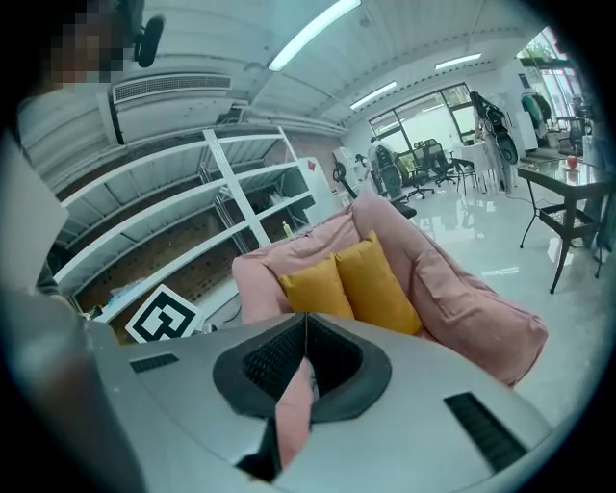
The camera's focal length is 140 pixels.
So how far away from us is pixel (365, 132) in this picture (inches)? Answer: It's 155.3 inches away.
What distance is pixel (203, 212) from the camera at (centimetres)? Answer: 154.0 centimetres or so.
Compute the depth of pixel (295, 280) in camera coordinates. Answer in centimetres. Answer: 42.4 centimetres from the camera.
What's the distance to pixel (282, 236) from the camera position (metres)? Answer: About 2.260 metres.
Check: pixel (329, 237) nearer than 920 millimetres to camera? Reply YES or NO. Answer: YES
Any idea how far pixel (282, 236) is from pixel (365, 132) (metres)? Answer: 4.615 metres
